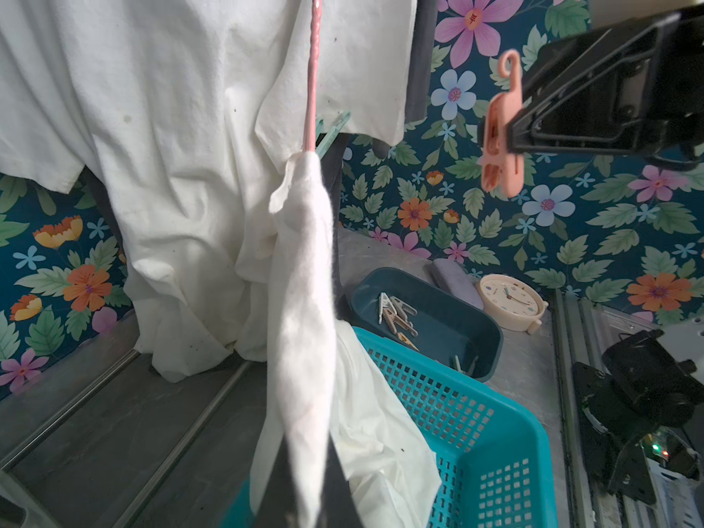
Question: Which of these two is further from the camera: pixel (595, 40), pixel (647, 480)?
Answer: Pixel (647, 480).

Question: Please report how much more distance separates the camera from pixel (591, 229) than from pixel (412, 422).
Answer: 284 millimetres.

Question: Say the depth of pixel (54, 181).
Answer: 279 millimetres.

